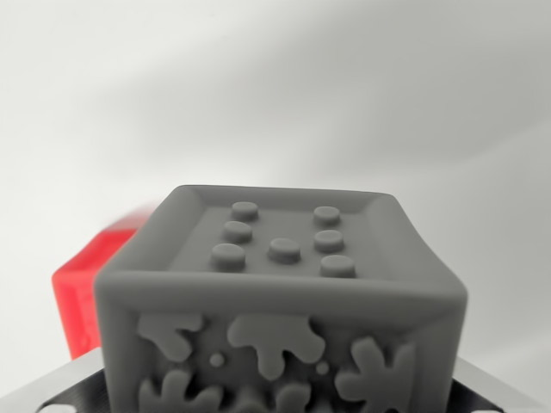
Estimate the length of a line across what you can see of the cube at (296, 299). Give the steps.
Actual span ≈ 5.8 cm
Opposite edges: (95, 299), (466, 299)
Span in pixels = 466 - 95 = 371 px
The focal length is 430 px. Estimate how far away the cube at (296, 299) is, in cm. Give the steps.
Distance = focal length * actual span / span in pixels = 430 * 5.8 / 371 = 6.7 cm
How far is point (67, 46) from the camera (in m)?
0.207
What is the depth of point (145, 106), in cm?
21.5
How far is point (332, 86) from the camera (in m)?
0.211
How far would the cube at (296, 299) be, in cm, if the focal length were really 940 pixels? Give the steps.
Distance = focal length * actual span / span in pixels = 940 * 5.8 / 371 = 14.7 cm
